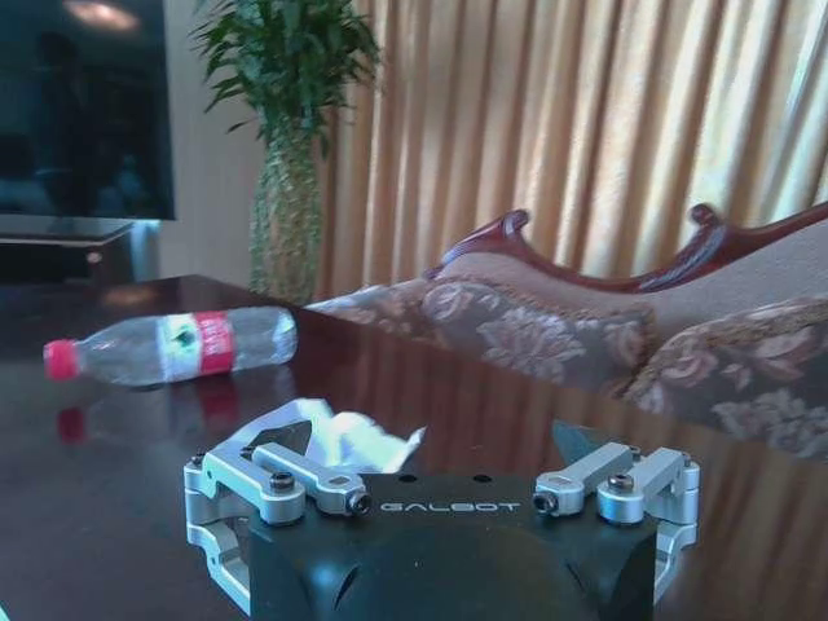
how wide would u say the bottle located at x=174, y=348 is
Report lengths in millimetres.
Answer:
The bottle located at x=174, y=348: about 62 millimetres.
